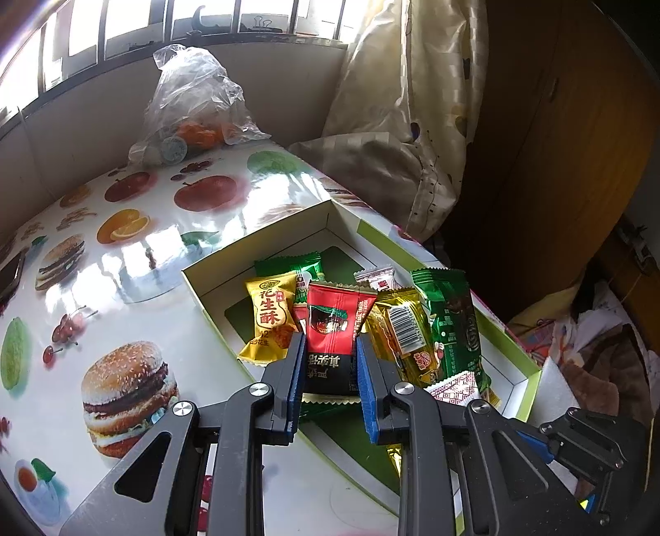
From where the camera stands, is point x=416, y=102 or point x=322, y=349 closer?

point x=322, y=349

Distance from point x=416, y=102 to point x=393, y=115 (cm)? A rough figure will do. Just the number.

11

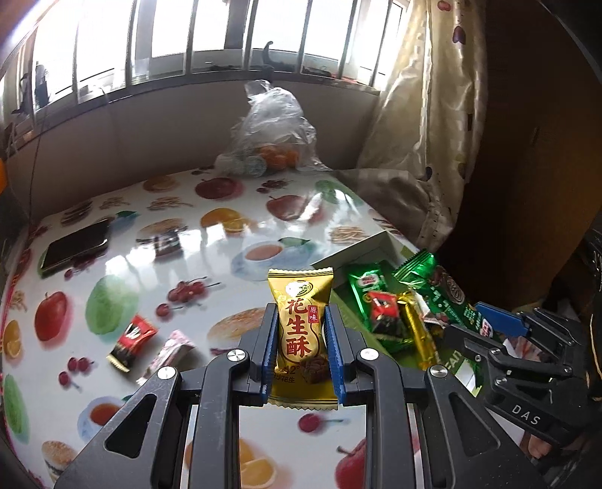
From where the camera stands, is point x=431, y=363 or point x=475, y=286 closer?

point x=431, y=363

Distance from point x=409, y=334 to point x=321, y=185 (cm)? A rough figure will do. Just the number.

34

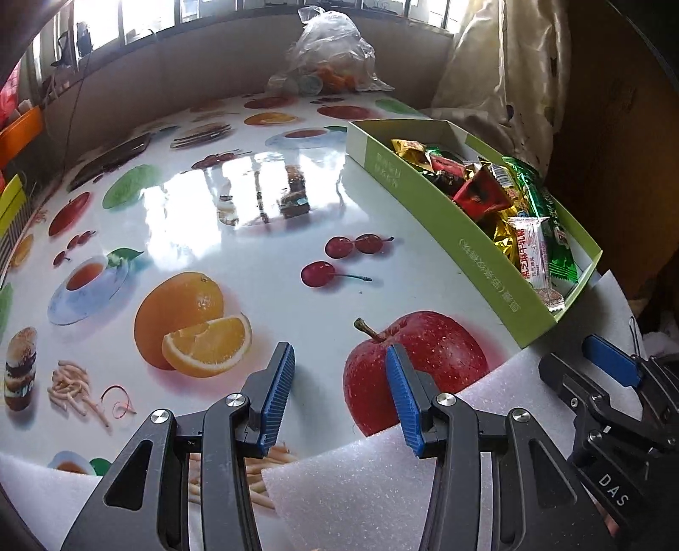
From where the camera stands, is point x=166, y=226 or point x=354, y=152 closer?

point x=166, y=226

Distance from point x=166, y=226 to point x=142, y=260 (cm)? A rough figure will do. Just the number.

4

